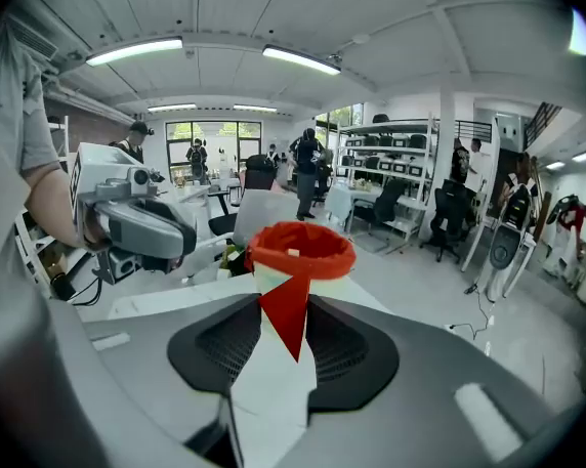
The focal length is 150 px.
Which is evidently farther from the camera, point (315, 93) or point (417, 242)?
point (315, 93)

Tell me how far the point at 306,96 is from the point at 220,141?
3.39 m

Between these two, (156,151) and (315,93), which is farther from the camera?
(156,151)

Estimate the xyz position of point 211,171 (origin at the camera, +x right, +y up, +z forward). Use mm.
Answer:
(-3055, 2314, 5078)

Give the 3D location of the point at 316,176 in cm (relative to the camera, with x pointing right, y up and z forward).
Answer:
(43.0, 104.5, 270.4)

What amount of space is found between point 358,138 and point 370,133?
0.42m

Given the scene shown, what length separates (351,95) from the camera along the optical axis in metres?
2.74

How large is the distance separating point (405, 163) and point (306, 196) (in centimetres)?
184.4

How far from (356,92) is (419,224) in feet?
10.46

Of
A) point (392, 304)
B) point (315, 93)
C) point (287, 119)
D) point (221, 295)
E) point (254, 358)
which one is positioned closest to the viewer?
point (254, 358)

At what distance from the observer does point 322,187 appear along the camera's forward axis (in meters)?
3.82

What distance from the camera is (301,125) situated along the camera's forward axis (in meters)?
5.51

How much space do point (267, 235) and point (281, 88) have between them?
4308mm

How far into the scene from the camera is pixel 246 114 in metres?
4.52

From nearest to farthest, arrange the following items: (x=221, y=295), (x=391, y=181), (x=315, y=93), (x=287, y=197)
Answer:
(x=221, y=295) → (x=287, y=197) → (x=391, y=181) → (x=315, y=93)

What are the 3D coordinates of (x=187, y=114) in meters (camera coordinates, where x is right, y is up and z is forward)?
(-3.568, 4.034, 3.702)

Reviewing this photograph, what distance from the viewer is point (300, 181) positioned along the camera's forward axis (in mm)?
2707

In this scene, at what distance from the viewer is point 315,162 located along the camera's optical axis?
2.39m

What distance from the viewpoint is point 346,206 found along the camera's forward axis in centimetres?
232.0

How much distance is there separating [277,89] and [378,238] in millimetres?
4055

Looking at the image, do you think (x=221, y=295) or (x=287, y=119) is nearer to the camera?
(x=221, y=295)

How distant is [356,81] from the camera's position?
201.4cm

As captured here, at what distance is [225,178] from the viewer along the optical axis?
206.19 inches
